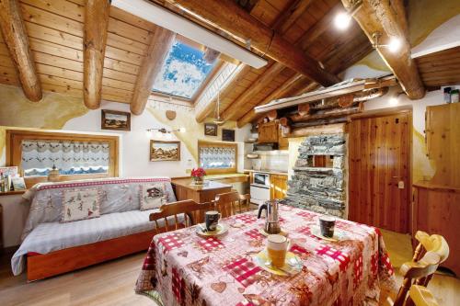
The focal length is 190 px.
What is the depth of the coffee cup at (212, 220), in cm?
133.4
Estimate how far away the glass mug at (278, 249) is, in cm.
92.7
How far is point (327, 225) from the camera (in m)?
1.263
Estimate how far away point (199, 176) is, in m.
3.402
